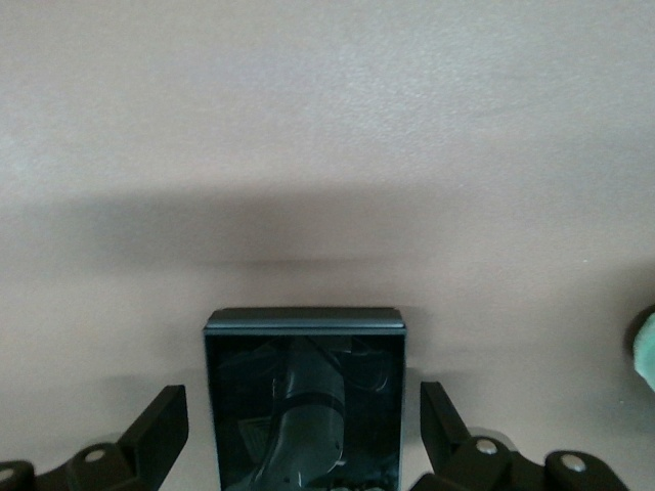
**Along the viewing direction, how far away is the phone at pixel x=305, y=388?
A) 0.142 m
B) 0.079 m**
A

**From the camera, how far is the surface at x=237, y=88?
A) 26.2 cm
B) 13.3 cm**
B

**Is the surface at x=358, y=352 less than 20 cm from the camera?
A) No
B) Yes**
B

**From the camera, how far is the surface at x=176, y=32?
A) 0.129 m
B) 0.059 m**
A

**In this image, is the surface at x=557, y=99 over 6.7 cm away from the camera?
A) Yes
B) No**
A

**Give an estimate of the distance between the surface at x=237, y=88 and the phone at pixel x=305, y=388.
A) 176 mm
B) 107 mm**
B

